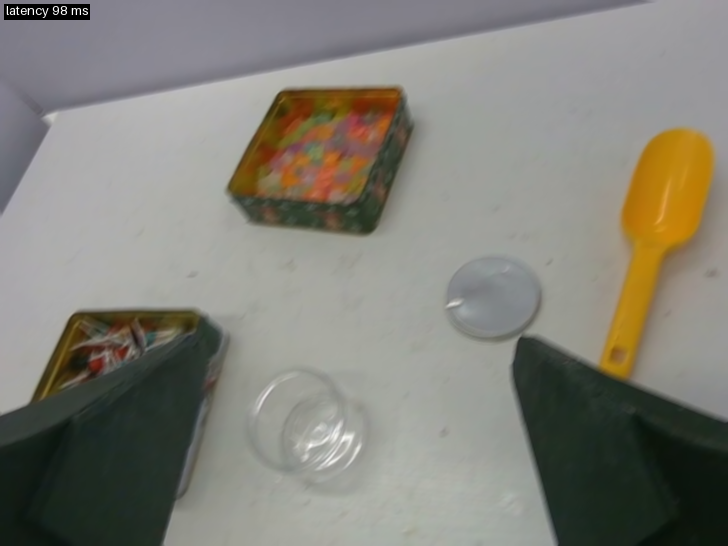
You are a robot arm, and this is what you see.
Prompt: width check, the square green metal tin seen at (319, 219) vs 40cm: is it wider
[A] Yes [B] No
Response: [B] No

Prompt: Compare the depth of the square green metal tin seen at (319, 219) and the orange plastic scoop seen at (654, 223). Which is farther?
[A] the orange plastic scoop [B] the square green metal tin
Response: [B] the square green metal tin

